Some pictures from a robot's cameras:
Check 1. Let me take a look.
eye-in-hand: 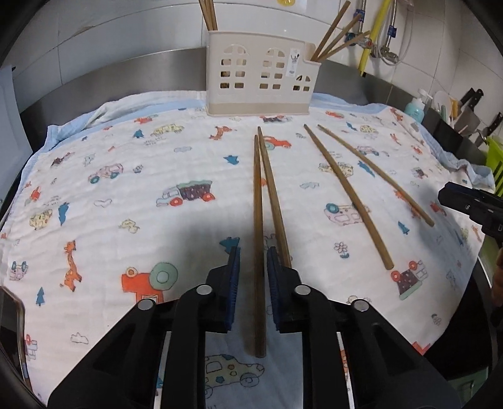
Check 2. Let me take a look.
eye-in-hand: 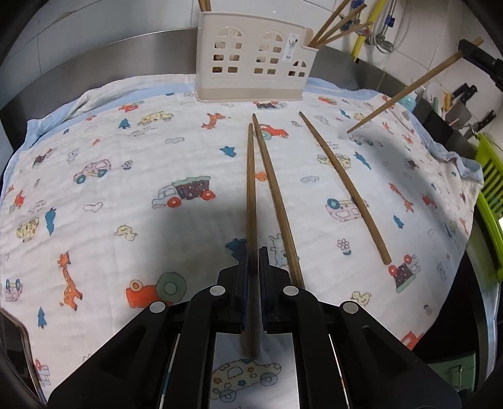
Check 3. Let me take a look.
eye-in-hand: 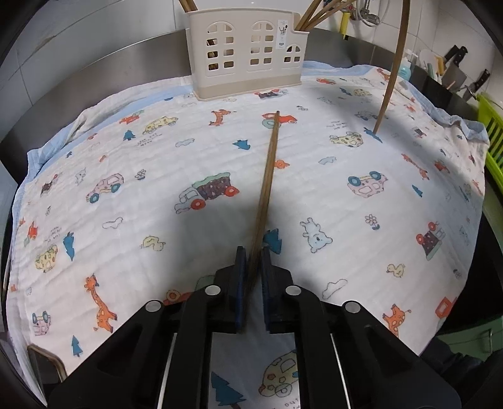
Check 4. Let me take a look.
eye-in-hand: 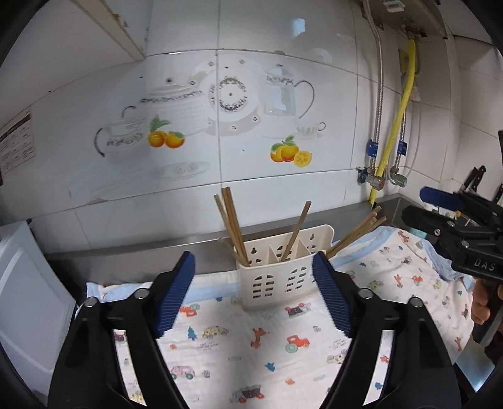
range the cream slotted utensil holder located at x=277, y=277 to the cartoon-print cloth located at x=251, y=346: 14 cm
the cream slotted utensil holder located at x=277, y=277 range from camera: 31 cm
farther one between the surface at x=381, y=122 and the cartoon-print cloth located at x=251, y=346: the surface at x=381, y=122
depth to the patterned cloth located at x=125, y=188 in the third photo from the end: 15 cm
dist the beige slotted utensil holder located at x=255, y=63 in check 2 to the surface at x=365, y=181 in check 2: 22 cm
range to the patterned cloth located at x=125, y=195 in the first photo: 16 cm
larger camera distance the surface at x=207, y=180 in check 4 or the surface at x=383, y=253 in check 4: the surface at x=383, y=253 in check 4
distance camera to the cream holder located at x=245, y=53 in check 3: 21 cm
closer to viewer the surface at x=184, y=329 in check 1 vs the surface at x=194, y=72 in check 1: the surface at x=184, y=329 in check 1
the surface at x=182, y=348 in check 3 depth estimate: 4 cm
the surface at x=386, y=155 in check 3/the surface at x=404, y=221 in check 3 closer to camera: the surface at x=404, y=221 in check 3
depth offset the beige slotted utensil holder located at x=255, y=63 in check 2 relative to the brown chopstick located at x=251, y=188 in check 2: 6 cm
